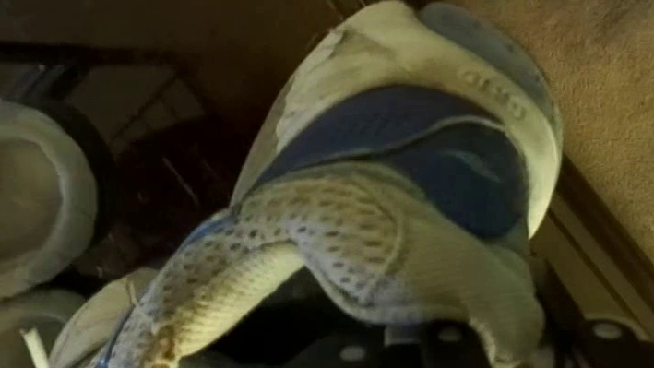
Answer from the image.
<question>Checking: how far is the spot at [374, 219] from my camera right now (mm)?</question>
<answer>About 136 millimetres from the camera.</answer>
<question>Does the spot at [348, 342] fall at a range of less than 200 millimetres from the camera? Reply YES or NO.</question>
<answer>YES</answer>
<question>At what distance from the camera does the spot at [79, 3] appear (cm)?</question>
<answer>Roughly 51.1 centimetres.</answer>
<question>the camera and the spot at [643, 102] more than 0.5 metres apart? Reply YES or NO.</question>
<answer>YES</answer>
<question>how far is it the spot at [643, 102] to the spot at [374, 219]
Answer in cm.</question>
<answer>approx 107.0 centimetres</answer>
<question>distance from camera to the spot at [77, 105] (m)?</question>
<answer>The spot at [77, 105] sits about 0.526 metres away.</answer>
